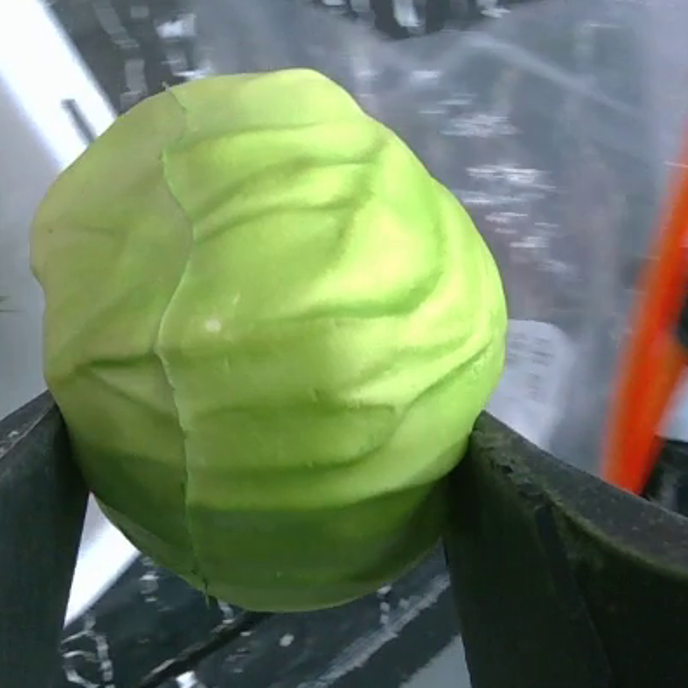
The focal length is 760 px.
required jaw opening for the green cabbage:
3.2 in
